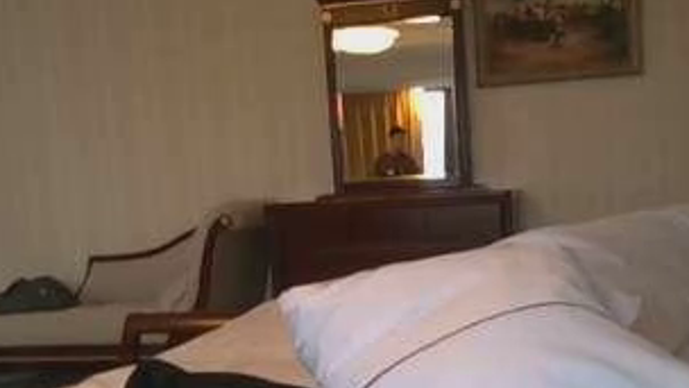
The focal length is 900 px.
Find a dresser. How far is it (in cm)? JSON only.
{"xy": [332, 237], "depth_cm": 396.9}
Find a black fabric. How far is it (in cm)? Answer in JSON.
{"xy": [44, 293], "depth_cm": 441.1}
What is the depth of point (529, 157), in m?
4.179
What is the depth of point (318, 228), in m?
3.978
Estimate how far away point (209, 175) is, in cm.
446.4
